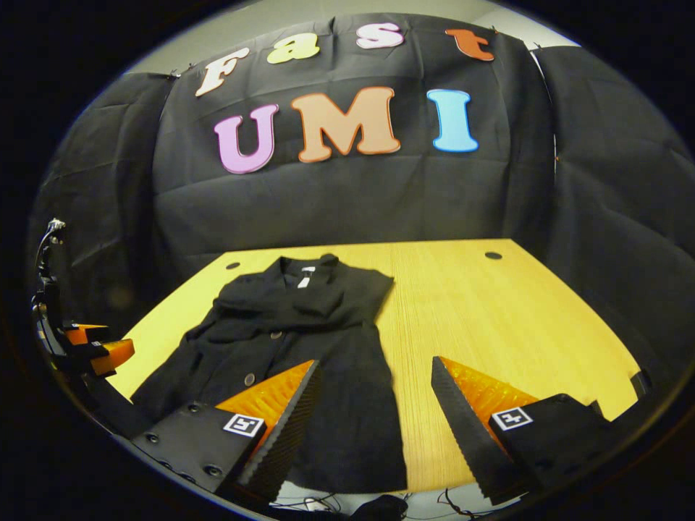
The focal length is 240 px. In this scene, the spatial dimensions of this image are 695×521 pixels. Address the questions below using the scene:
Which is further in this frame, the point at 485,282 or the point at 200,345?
the point at 485,282

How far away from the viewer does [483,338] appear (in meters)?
0.33

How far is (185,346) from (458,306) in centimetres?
54.1

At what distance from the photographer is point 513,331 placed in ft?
1.08

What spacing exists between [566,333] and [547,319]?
57mm

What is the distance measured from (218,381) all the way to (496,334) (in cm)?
45.8

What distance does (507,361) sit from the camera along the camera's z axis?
0.874 feet

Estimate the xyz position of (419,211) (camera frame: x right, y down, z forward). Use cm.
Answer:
(25.7, -20.6, 82.1)

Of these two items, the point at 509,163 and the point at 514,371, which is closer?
the point at 514,371

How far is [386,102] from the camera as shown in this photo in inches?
26.12

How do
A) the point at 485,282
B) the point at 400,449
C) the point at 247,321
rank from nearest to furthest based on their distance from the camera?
1. the point at 400,449
2. the point at 247,321
3. the point at 485,282

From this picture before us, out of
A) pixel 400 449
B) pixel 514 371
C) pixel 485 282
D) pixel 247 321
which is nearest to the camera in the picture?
pixel 400 449

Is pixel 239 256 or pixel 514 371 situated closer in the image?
pixel 514 371

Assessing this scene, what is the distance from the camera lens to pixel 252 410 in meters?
0.08

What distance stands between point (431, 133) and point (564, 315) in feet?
2.47

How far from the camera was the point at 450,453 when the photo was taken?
0.15 metres

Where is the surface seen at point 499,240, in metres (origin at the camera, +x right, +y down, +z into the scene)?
(0.578, -0.102, 0.779)

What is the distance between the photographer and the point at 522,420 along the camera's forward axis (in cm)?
5.0

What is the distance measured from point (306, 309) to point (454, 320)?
26.8 centimetres

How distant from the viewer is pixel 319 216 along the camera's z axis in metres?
0.87

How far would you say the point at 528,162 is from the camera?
66.8 cm

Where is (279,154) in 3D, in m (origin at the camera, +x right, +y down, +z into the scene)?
(-0.255, -0.450, 0.782)

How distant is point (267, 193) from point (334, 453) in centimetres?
90.4
